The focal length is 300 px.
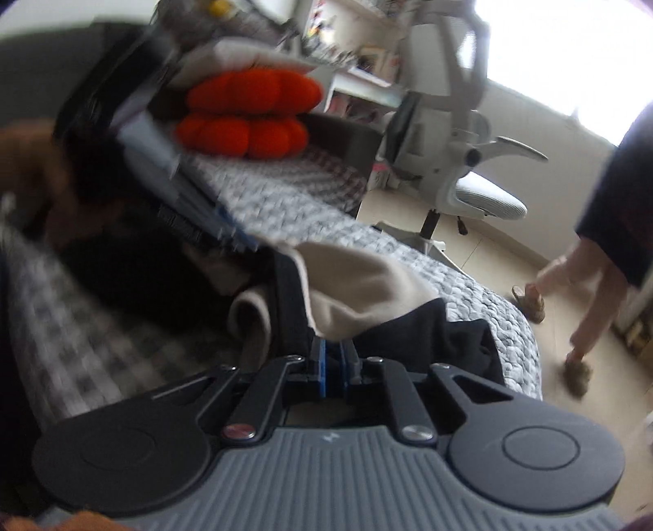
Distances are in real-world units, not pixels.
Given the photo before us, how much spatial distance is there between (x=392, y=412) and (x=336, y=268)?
172 millimetres

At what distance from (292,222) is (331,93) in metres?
1.113

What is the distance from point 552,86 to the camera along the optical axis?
138.2 centimetres

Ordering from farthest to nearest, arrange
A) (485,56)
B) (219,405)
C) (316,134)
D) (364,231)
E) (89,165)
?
(316,134) > (485,56) > (364,231) > (89,165) > (219,405)

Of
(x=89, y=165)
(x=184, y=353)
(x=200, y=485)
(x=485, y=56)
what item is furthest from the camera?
(x=485, y=56)

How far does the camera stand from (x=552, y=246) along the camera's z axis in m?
1.729

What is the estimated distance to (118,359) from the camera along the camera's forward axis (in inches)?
7.12

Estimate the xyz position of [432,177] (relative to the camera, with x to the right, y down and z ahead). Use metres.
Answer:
(0.293, -0.265, 0.789)

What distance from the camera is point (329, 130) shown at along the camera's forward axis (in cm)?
81.0

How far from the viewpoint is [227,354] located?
0.716 feet

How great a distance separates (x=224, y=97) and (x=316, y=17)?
108.3cm

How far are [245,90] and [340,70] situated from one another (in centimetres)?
80.8

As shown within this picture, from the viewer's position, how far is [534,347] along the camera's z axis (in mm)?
345

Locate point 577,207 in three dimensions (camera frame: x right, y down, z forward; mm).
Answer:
(1719, -443, 1531)

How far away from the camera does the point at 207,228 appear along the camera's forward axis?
6.85 inches

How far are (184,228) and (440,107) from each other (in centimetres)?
85.1

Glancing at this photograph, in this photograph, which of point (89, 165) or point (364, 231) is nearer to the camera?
point (89, 165)

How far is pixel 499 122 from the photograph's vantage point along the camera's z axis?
1.705 meters

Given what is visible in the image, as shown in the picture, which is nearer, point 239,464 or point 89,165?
point 239,464

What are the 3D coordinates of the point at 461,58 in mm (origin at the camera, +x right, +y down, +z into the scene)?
(366, -584, 619)

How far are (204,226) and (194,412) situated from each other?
0.135m

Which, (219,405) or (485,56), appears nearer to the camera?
(219,405)

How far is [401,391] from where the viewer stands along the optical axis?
0.239ft
